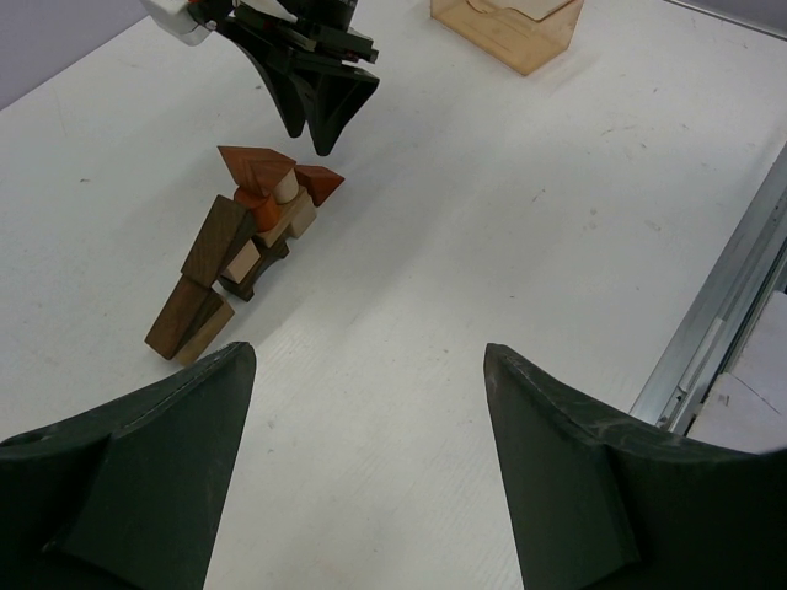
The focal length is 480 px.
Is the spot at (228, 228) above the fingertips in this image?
Yes.
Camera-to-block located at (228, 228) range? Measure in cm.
Close to 34.9 centimeters.
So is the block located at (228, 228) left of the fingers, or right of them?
Left.
